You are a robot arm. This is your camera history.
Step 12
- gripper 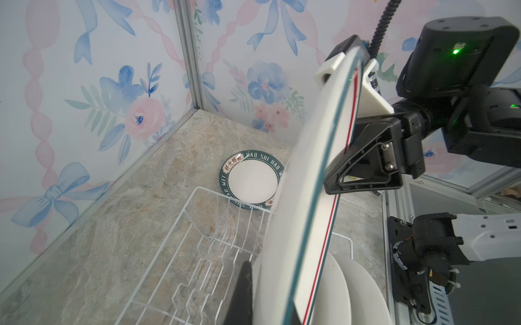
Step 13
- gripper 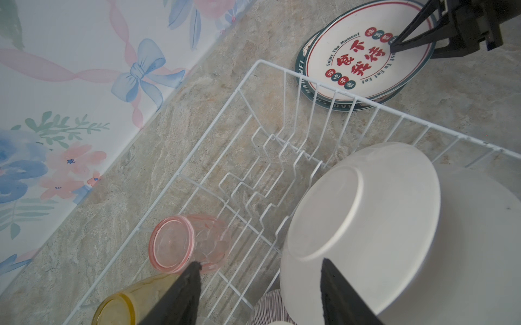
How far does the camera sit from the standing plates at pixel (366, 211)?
It's about 5.7in away.
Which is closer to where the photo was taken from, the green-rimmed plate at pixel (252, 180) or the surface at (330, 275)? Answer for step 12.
Closer: the surface at (330, 275)
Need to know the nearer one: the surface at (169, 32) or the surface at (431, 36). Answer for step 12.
The surface at (431, 36), I think.
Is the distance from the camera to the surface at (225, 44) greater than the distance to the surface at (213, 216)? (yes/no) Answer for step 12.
Yes
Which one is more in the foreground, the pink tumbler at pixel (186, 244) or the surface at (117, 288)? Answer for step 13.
The pink tumbler at pixel (186, 244) is closer to the camera.
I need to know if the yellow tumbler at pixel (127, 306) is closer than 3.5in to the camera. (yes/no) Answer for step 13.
No
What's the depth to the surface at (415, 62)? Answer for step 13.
11.3in, roughly.
